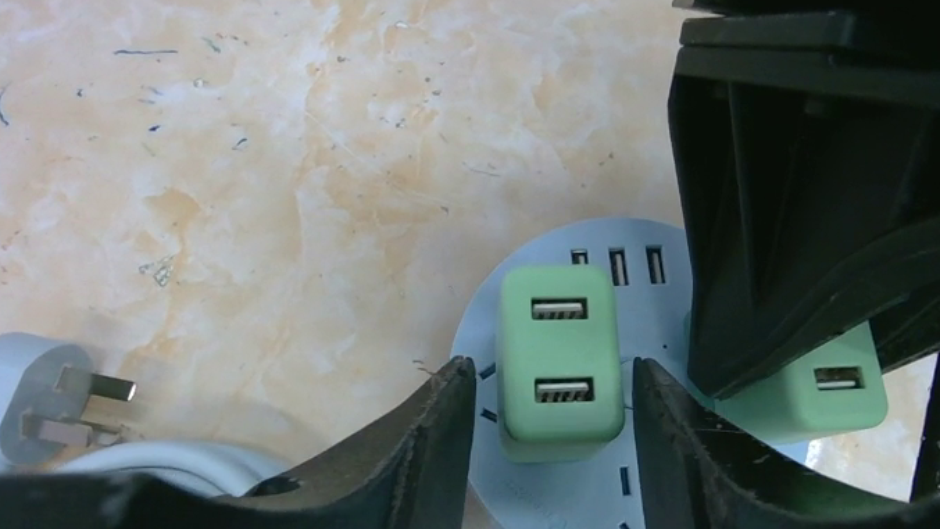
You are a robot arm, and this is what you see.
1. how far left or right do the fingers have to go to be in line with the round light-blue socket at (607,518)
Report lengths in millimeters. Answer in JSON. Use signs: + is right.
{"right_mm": 15}
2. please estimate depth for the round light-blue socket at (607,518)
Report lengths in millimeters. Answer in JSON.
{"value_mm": 163}
